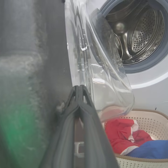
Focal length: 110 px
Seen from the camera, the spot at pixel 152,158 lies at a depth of 392 mm.
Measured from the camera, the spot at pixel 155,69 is 530 mm away.
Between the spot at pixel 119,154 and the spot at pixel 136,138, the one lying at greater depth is the spot at pixel 136,138.
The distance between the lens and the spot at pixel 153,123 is 560 mm.
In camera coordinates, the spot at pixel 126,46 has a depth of 522 mm.
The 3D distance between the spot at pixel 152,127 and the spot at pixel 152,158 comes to 208 mm.
